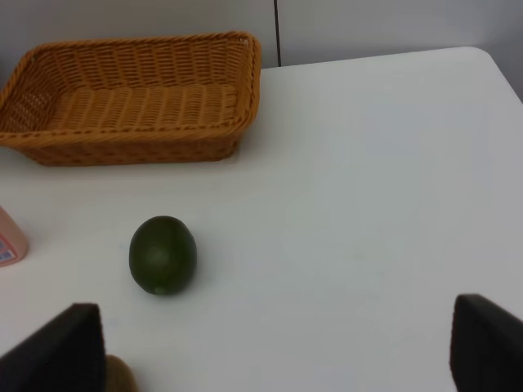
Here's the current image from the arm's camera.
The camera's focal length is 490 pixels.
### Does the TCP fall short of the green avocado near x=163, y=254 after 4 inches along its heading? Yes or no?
yes

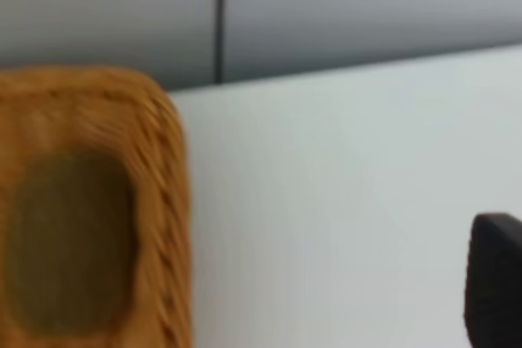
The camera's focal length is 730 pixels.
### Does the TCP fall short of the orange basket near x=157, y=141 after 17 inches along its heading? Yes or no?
no

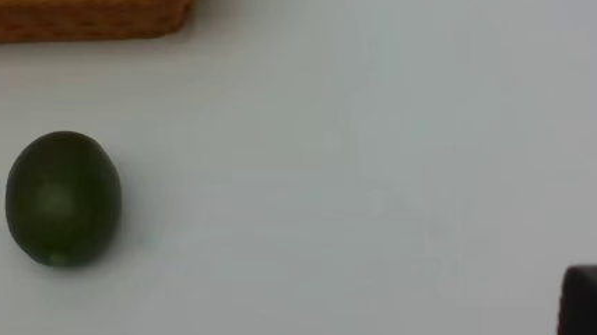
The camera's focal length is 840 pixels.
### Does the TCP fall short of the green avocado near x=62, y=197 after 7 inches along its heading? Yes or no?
yes

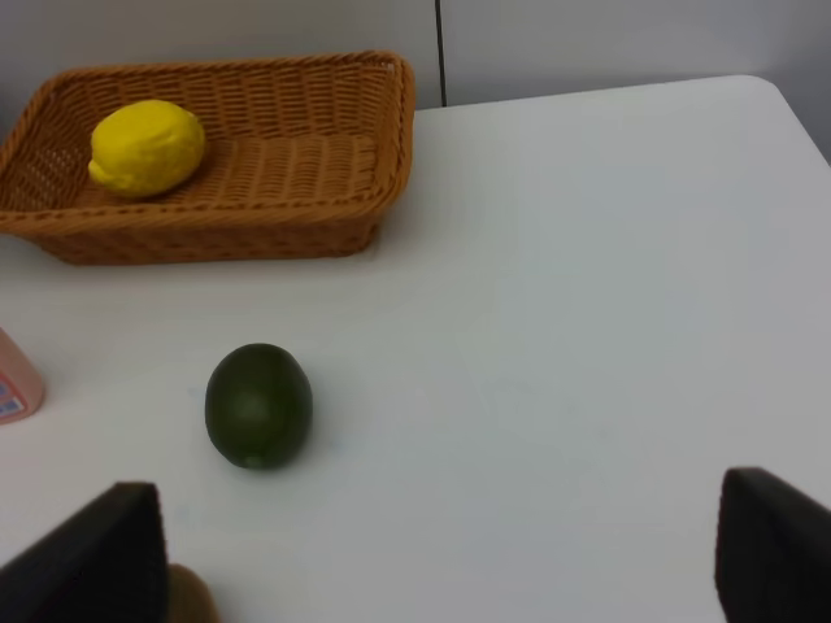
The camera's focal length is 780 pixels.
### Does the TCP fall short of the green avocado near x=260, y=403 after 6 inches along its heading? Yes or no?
yes

